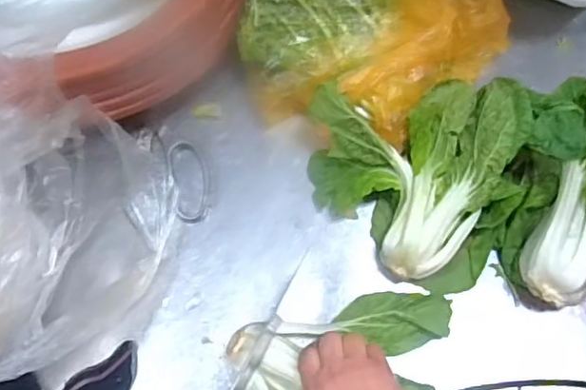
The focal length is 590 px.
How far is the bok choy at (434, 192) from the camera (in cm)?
56.4
